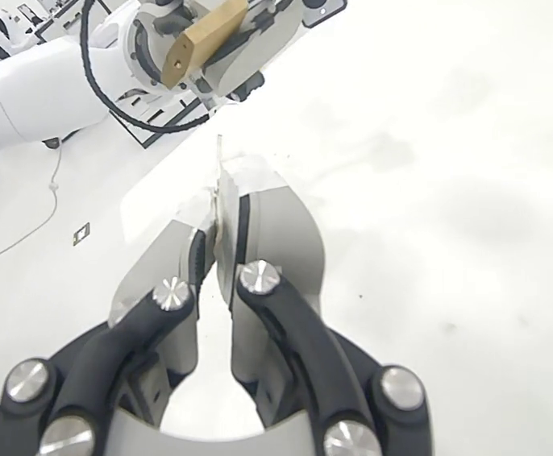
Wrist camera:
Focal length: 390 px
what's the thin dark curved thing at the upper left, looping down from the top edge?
a black cable
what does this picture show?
it's a view from a robot's wrist, looking past its gripper fingers at a bright white surface with another robot arm near the top.
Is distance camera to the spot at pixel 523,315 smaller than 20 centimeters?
No
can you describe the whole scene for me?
a gripper with black linkages and grey fingers reaches up from the bottom of the view over a very bright white surface. at the top left there's part of another white robot arm with a black cable and a wooden-looking block by it. some dark-edged equipment shows behind that arm.
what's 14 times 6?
14 times 6 is 84.
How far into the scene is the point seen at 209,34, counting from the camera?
Its depth is about 14.4 centimeters.
